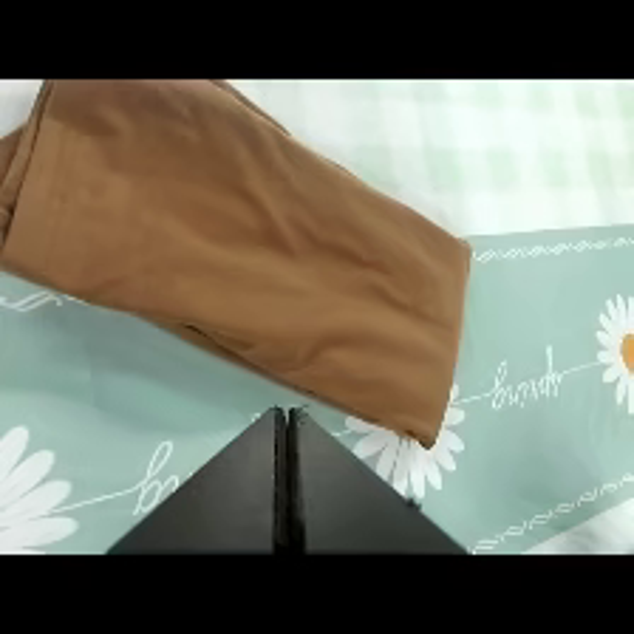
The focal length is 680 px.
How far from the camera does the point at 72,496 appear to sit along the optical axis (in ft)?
1.223

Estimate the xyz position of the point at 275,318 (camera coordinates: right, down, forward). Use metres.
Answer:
(-0.013, -0.006, 0.438)

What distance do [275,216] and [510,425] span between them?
10.97 inches

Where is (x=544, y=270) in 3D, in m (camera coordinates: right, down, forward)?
(0.232, -0.054, 0.633)

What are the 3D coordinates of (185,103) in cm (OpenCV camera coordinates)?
(-6.7, -13.7, 41.4)

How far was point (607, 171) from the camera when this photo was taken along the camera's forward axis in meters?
0.714

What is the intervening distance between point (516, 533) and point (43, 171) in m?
0.447

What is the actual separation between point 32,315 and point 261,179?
166mm

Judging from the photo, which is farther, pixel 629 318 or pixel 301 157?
pixel 629 318

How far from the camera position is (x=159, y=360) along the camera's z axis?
1.355 ft

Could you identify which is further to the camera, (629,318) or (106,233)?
(629,318)

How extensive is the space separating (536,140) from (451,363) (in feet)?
0.913

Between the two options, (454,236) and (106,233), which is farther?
(454,236)

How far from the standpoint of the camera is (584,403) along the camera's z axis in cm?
63.3

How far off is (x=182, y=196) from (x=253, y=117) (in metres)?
0.073

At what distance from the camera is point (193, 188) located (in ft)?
1.384

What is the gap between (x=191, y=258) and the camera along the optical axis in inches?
16.27

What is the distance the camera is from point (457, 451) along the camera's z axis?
0.536 meters

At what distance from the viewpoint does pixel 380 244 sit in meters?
0.494

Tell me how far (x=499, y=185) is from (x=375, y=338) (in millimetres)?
234

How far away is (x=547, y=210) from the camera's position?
64.9 centimetres
